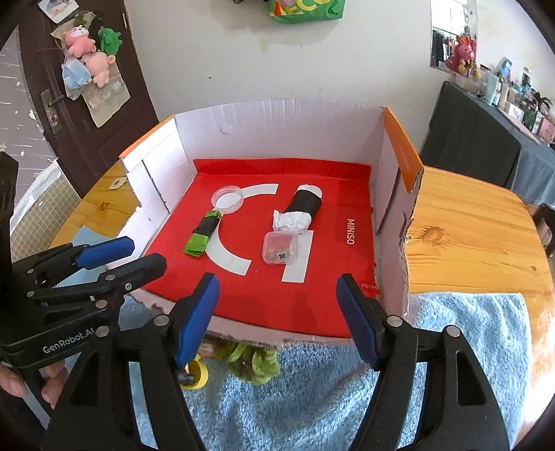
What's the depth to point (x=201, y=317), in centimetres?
8.5

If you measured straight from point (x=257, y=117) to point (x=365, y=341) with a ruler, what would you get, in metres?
0.235

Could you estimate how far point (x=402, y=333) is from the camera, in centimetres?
6.4

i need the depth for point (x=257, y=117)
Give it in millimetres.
226

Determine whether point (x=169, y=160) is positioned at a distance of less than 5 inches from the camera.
no

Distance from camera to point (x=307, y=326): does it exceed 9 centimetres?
yes

